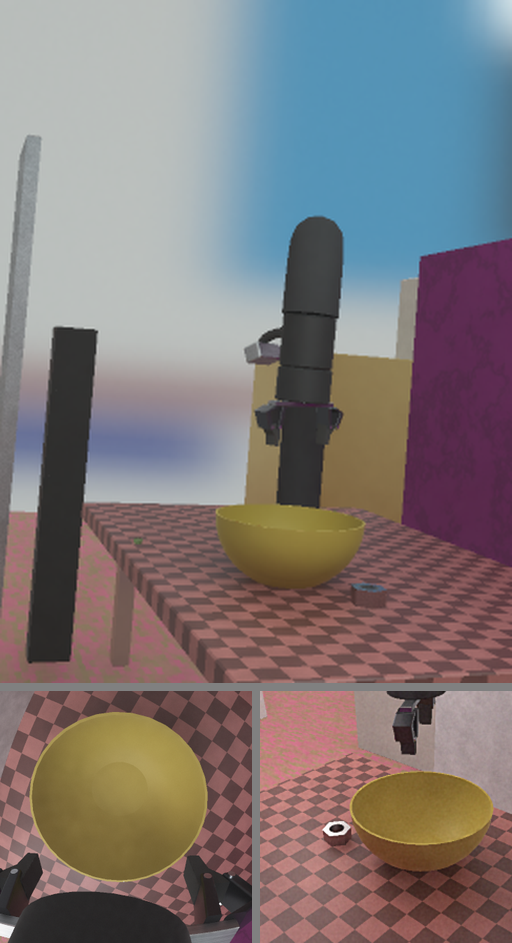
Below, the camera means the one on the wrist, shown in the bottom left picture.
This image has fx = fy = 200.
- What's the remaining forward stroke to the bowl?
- 176mm
